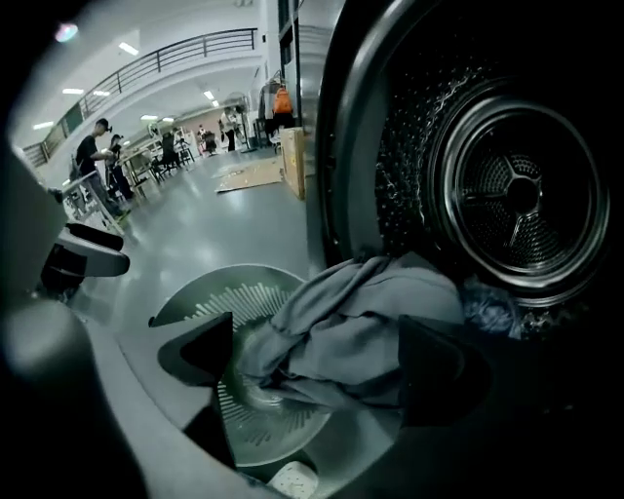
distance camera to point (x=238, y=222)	881 millimetres
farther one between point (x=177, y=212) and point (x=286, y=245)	point (x=177, y=212)
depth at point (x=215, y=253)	693 millimetres
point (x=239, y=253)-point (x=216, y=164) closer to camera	point (x=239, y=253)
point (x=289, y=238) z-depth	768 millimetres
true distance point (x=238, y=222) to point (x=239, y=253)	287 millimetres
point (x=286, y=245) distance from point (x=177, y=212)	1173 millimetres
